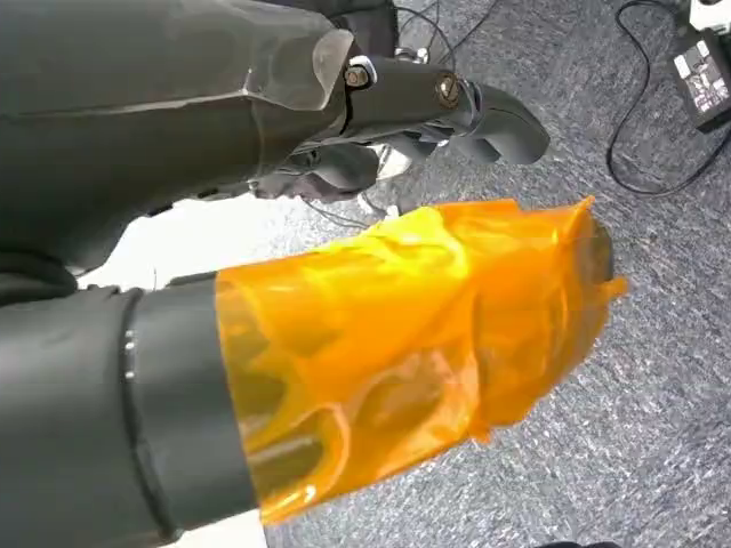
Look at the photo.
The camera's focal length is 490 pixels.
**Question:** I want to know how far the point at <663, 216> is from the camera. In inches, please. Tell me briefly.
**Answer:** The depth of the point at <663, 216> is 19.3 in.

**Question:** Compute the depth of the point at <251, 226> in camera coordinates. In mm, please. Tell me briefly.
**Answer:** The z-distance from the camera to the point at <251, 226> is 1306 mm.

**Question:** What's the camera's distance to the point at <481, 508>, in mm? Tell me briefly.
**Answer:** From where the picture was taken, the point at <481, 508> is about 656 mm away.

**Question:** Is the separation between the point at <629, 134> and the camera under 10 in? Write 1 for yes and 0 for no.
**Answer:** 0

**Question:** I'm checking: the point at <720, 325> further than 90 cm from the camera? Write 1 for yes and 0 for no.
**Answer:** 0

